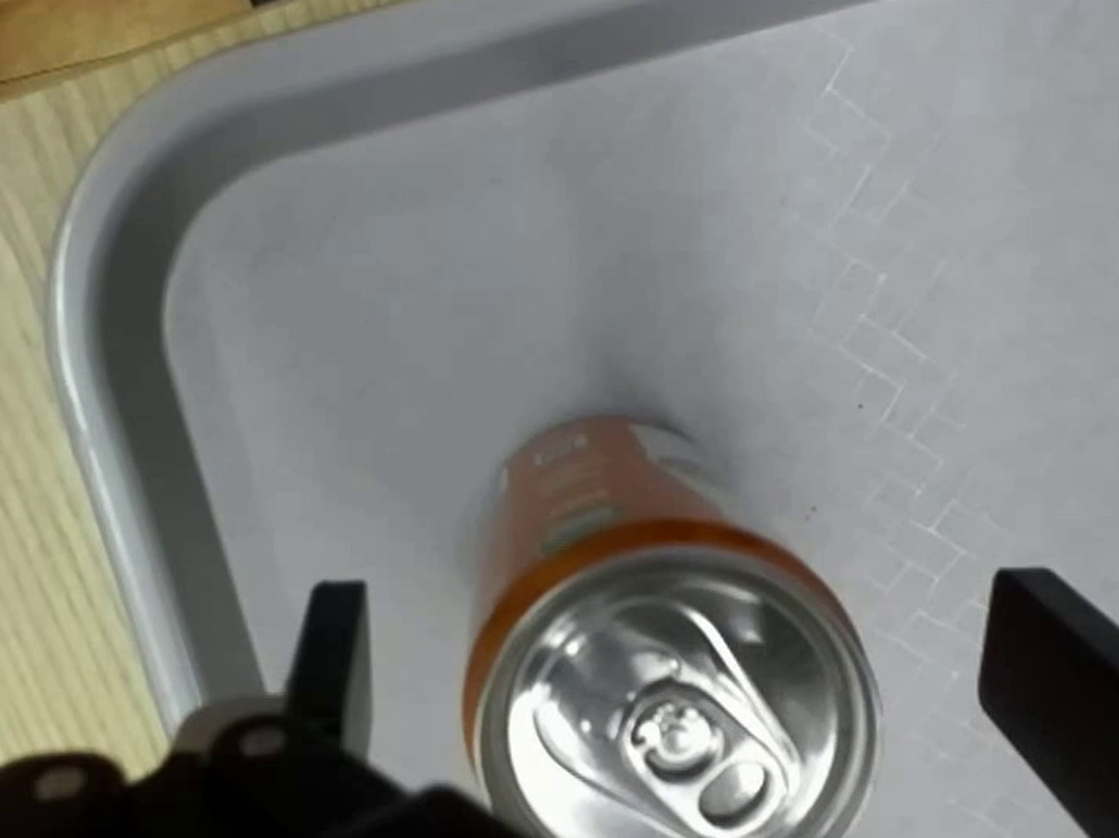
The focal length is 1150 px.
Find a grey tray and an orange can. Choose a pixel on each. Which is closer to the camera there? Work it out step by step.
Grey tray: at (986, 239), depth ≈ 23.7 cm
Orange can: at (672, 689), depth ≈ 15.1 cm
Comparison: 15.1 < 23.7
Answer: orange can
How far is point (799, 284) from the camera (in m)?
0.240
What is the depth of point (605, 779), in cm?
15.5
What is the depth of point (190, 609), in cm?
25.1
